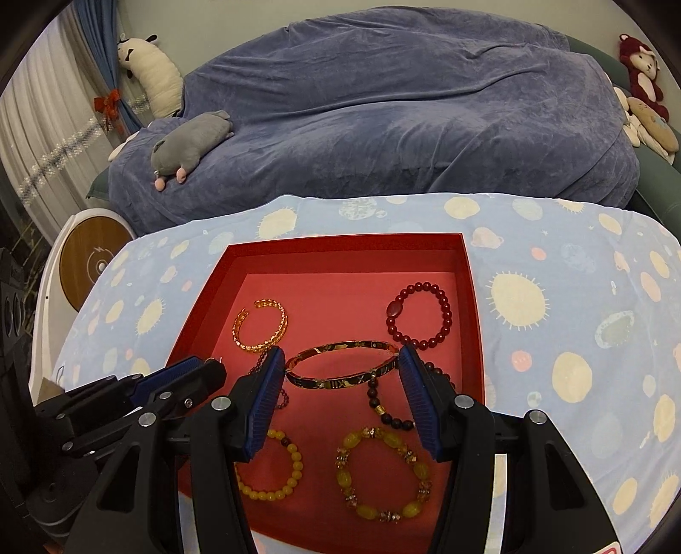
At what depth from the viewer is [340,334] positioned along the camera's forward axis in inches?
9.01

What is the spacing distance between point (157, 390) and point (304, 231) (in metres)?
0.27

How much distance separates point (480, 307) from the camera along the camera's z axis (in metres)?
0.21

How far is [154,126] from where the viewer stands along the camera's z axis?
3.152 ft

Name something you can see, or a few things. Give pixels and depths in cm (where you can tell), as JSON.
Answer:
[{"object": "sofa", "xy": [404, 106], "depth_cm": 74.9}, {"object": "dark red bead bracelet", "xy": [419, 313]}, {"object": "grey plush", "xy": [190, 142], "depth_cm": 80.2}, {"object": "gold-and-black bangle", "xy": [343, 370]}, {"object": "yellow stone bracelet", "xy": [383, 473]}, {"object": "pale blue cloth", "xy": [575, 320]}]

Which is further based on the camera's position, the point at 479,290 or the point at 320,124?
the point at 320,124

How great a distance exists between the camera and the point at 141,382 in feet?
0.37

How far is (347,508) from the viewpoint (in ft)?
0.44

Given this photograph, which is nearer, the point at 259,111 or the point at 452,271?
the point at 452,271

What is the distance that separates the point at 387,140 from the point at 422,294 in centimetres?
59.3

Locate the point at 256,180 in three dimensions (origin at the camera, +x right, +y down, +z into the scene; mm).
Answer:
(-273, -339, 769)

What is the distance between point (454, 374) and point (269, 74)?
4.337ft

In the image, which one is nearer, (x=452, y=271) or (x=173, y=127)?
(x=452, y=271)

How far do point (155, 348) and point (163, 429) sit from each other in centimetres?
26.9

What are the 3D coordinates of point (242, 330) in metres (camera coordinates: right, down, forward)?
(-0.102, 0.045, 0.254)

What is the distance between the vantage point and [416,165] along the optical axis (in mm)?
665

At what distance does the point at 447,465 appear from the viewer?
0.459 ft

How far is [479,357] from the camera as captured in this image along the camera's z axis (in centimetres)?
14.1
